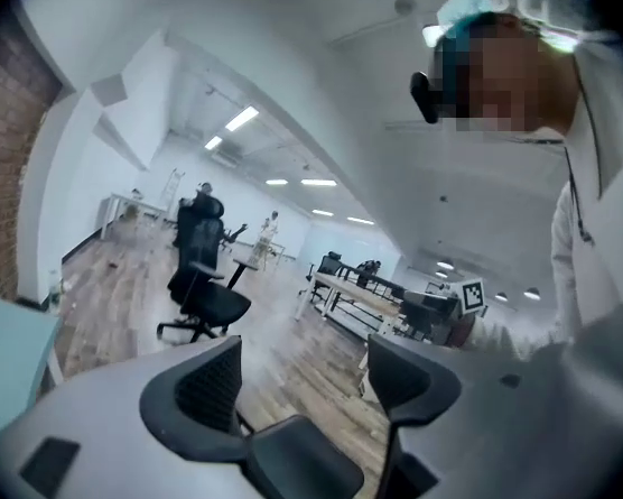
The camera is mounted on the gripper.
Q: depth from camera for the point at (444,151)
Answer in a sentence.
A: The distance from the camera to the point at (444,151) is 2.30 meters.
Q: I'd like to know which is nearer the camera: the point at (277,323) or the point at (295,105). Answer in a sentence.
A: Weighing the point at (277,323) against the point at (295,105) for camera distance, the nearer is the point at (295,105).
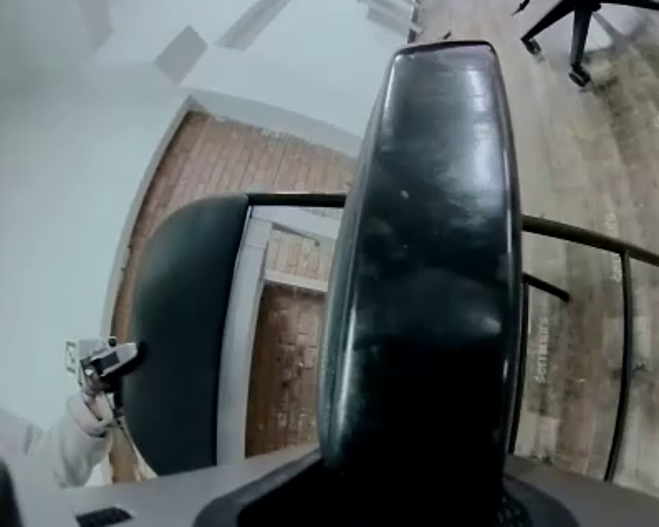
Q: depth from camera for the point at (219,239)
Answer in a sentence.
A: The distance from the camera to the point at (219,239) is 0.57 meters.
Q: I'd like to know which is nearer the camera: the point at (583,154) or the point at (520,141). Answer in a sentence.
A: Weighing the point at (583,154) against the point at (520,141) for camera distance, the nearer is the point at (583,154).
